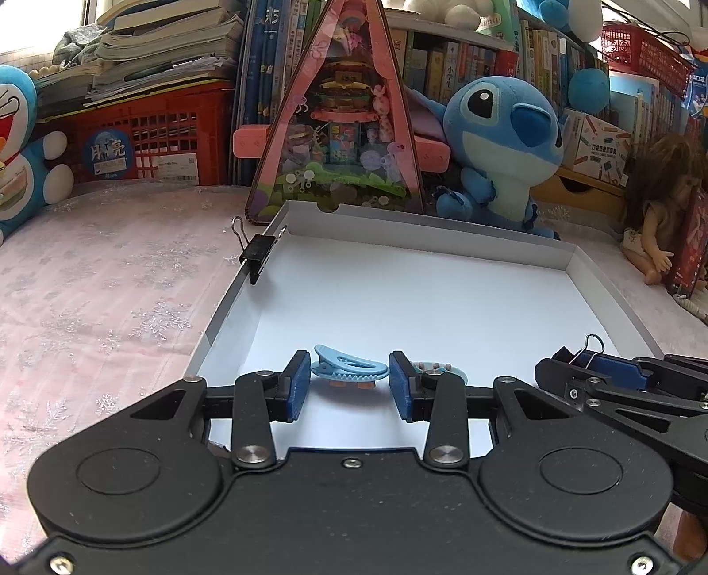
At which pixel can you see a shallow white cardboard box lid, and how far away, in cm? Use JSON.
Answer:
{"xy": [443, 283], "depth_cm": 25.9}

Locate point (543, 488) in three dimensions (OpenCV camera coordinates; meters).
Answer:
(0.035, 0.038, 0.044)

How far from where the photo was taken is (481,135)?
0.936 feet

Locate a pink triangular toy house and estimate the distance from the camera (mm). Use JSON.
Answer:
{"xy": [341, 132], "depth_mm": 294}

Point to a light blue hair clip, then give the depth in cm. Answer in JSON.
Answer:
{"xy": [350, 367], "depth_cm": 15.3}

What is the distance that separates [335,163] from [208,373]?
23.5 cm

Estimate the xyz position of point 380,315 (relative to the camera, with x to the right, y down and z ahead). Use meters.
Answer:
(0.019, 0.024, 0.221)

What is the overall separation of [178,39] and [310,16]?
0.16 meters

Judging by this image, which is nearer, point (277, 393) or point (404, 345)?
point (277, 393)

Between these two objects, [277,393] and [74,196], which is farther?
[74,196]

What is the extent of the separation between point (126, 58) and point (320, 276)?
371 millimetres

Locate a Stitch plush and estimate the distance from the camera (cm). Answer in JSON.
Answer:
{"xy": [500, 141], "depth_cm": 27.9}

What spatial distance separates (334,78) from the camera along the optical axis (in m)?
0.26

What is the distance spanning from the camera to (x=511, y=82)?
0.27 meters

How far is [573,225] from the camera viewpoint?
1.287 feet

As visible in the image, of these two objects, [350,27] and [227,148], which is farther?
[227,148]

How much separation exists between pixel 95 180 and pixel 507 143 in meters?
0.54

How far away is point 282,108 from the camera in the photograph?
262 millimetres

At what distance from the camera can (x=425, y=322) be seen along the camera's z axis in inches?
8.63

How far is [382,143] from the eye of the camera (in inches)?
11.63

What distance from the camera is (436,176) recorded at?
34.1 cm
